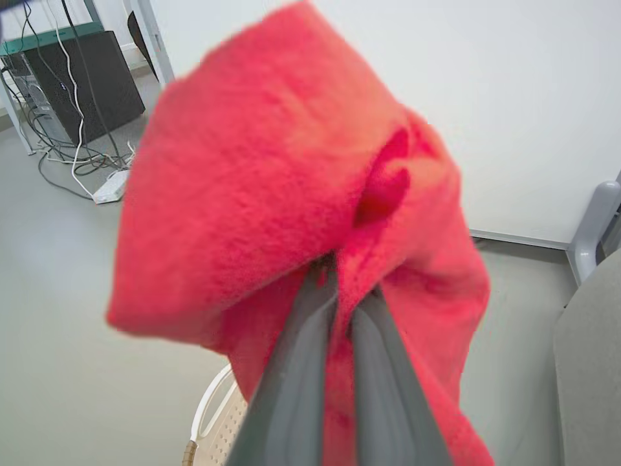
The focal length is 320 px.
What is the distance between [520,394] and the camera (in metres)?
0.507

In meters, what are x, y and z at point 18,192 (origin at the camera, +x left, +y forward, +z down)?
(1.200, 1.366, -0.167)

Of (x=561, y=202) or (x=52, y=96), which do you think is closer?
(x=561, y=202)

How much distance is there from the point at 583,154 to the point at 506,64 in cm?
22.5

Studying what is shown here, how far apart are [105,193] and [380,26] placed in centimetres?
112.8

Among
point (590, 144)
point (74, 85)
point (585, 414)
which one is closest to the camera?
point (585, 414)

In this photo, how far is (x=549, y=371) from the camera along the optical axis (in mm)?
525

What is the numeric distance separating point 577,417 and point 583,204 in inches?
17.66

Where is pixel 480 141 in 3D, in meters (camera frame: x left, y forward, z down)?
(-0.334, 0.589, -0.181)

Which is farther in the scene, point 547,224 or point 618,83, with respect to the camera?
point 547,224

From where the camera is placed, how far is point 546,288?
0.658 metres

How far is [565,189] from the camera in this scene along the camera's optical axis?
57.7cm

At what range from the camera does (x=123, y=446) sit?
1.788 feet

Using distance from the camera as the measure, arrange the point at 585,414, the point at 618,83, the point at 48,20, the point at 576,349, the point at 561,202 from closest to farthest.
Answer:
1. the point at 585,414
2. the point at 576,349
3. the point at 618,83
4. the point at 561,202
5. the point at 48,20

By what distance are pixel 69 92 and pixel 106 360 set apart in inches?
55.13

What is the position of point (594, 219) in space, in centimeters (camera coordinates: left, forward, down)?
(-58.4, 58.3, -2.7)

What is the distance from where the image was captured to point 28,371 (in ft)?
2.256

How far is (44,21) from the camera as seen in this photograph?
1.324 meters

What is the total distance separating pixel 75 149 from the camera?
162.1 centimetres

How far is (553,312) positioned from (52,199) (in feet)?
5.456

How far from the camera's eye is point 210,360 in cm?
64.7

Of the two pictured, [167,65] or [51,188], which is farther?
[51,188]

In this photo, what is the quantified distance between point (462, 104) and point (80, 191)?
137.8 cm
